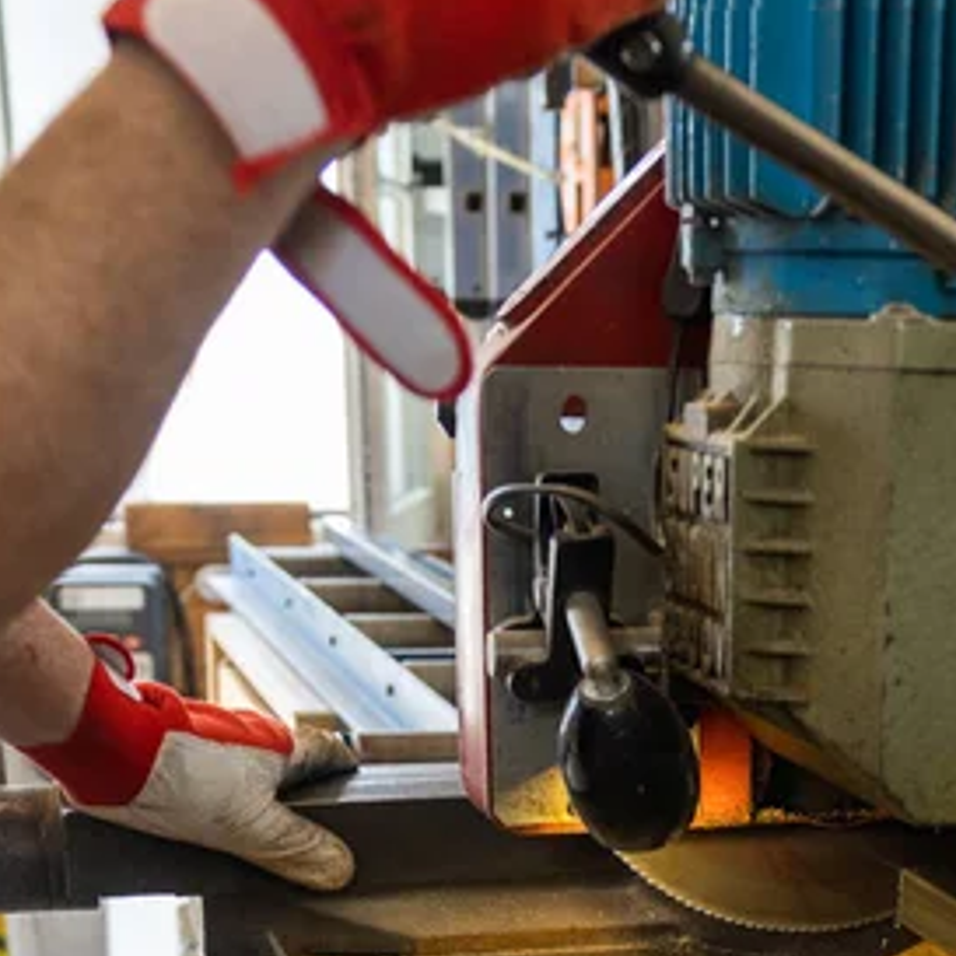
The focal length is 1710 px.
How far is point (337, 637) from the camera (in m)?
1.926
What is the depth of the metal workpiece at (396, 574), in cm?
236.1
